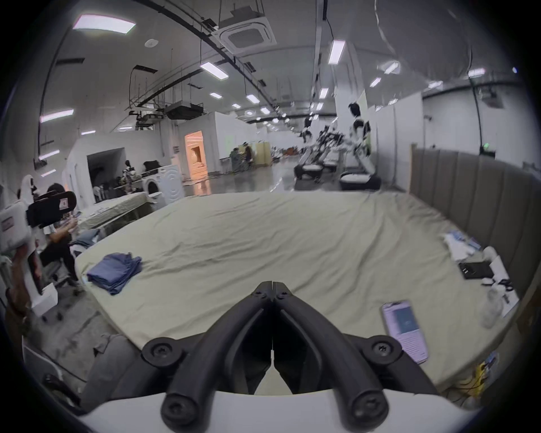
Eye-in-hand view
depth of the surface at (269,258)
[1] 0.45m
[2] 0.30m
[1]
Depth check: is the surface at (399,171) in front of the surface at (257,101) from the camera's point of view?
[1] Yes
[2] No
[1]
What's nearer the camera in this picture, the surface at (326,140) or the surface at (348,258)?
[1] the surface at (348,258)
[2] the surface at (326,140)
[1]
Between the surface at (326,140) and the surface at (269,258), what's the distance?
[1] 6.99m
[2] 4.03m
[3] 12.10m
[2]
